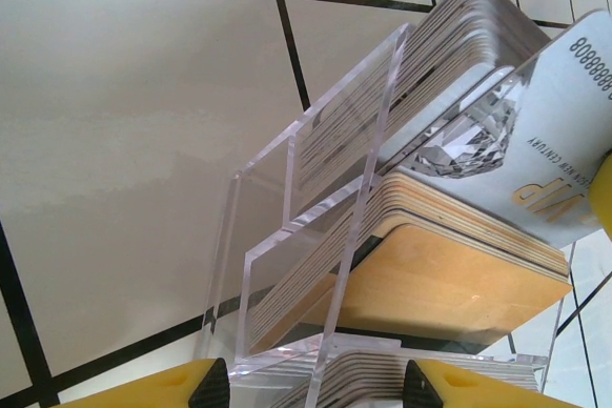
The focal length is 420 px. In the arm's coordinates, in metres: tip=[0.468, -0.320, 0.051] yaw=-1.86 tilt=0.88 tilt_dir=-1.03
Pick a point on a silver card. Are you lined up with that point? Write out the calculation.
Silver card: at (563, 120)
Where the gripper would land if lowered vertically: (315, 379)
Offset right in the image ≈ 0.031 m
Offset up in the image ≈ 0.056 m
Image right, in the arm's axes = (cos(yaw), sin(yaw)) = (cos(-1.86), sin(-1.86)) = (-0.285, -0.958)
Image up, in the arm's axes = (-sin(yaw), cos(yaw)) = (0.958, -0.285)
Move = offset right * image right + offset up * image up = 0.031 * (-0.285, -0.958) + 0.056 * (0.958, -0.285) = (0.045, -0.046) m
Goal = tip + move = (0.468, -0.320) + (0.045, -0.046) = (0.513, -0.366) m
Length of the move = sqrt(0.045^2 + (-0.046)^2) = 0.064 m
Lined up (within 0.02 m)? 0.064 >= 0.02, so no
